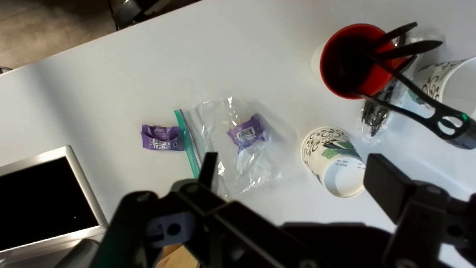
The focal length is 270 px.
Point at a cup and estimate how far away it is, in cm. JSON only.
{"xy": [331, 158], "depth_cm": 36.7}
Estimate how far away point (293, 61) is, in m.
0.441
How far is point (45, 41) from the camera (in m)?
1.306
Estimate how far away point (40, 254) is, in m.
0.576
